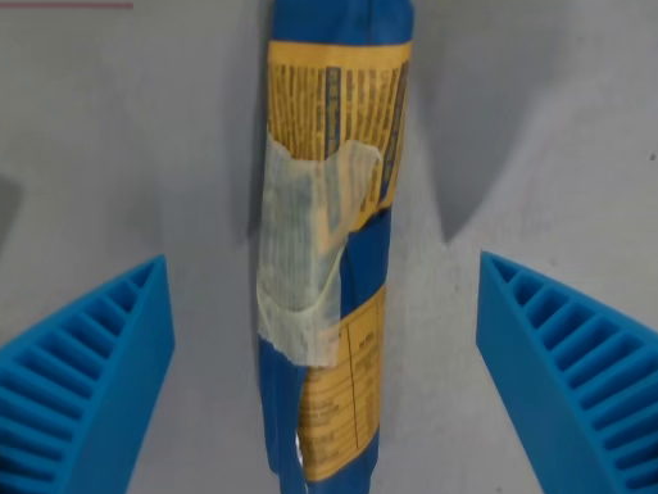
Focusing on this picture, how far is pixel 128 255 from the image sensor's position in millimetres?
224

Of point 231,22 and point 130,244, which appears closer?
point 231,22

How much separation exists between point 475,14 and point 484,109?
0.080ft

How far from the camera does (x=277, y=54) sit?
0.180 m

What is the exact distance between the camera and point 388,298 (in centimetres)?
23.2

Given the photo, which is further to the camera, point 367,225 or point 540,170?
point 540,170

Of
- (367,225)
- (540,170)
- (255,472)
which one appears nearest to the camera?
(367,225)

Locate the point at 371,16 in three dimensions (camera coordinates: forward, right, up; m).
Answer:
(0.164, 0.009, 0.048)

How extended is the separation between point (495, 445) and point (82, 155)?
0.158 metres

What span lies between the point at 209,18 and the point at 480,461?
0.538 ft

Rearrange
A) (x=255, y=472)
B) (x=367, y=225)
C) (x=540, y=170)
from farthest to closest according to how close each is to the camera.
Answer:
(x=255, y=472), (x=540, y=170), (x=367, y=225)

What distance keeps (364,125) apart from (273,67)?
0.086 feet

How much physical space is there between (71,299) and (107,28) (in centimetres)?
8.0

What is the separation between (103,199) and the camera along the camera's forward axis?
8.53 inches

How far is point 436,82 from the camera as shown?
0.673ft

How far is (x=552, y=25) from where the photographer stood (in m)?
0.200

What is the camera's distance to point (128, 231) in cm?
22.1

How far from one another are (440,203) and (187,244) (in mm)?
73

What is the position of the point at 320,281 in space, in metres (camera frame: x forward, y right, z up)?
(0.191, -0.002, -0.009)

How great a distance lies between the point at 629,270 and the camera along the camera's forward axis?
22.9cm

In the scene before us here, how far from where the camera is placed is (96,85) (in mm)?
204

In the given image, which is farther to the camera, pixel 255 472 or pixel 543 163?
pixel 255 472

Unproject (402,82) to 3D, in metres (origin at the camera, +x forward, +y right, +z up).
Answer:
(0.176, 0.016, 0.037)
